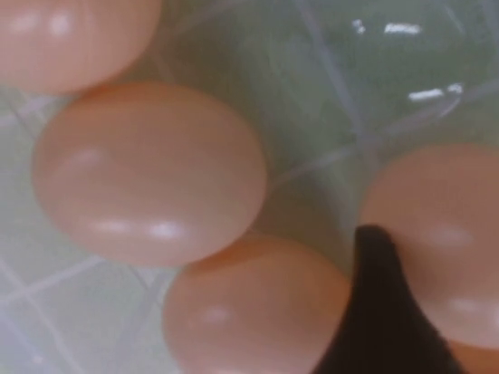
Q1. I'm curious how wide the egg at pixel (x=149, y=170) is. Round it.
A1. about 5 cm

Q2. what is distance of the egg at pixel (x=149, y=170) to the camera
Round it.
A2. about 12 cm

